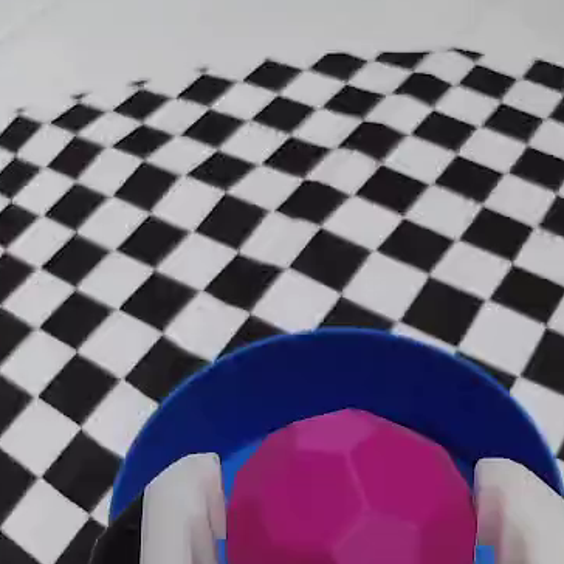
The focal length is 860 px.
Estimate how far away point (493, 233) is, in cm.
28.2
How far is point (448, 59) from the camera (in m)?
0.35
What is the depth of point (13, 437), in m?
0.23
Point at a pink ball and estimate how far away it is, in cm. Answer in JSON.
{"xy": [352, 521], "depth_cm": 11.1}
